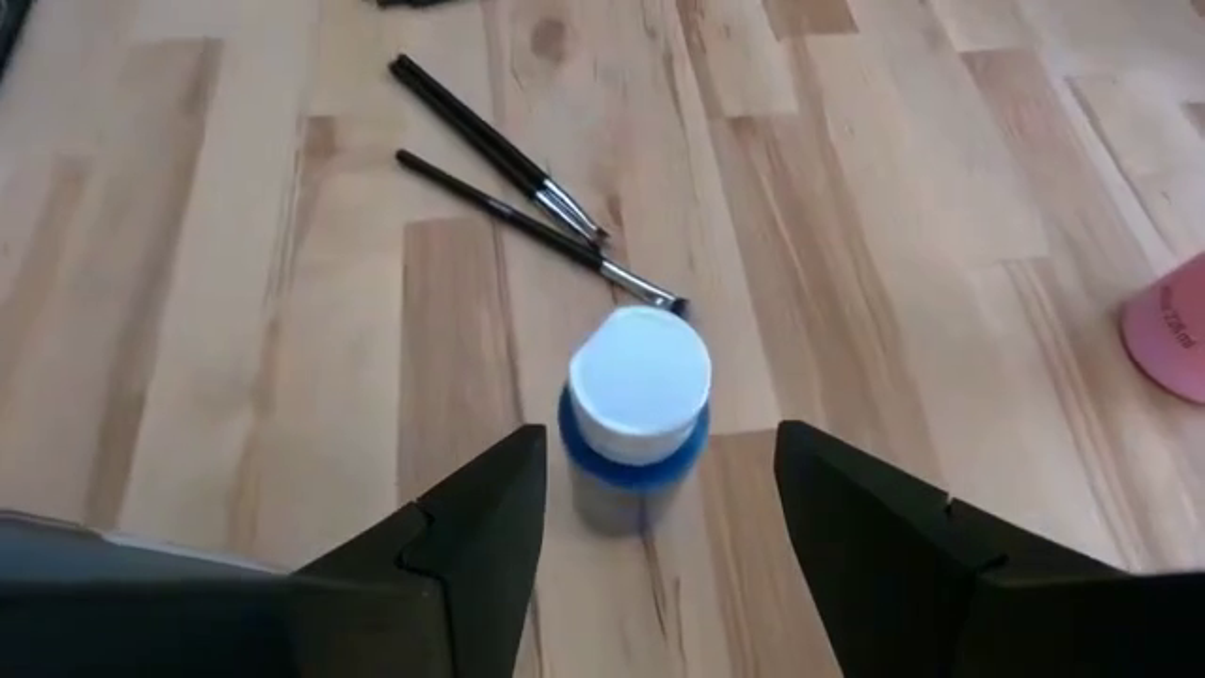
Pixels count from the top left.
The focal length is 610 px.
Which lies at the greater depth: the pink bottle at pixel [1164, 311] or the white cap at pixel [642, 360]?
pink bottle

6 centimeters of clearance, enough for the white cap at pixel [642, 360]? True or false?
True

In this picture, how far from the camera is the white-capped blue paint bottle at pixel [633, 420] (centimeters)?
11

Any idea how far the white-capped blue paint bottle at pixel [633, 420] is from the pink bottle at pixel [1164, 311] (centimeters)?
22

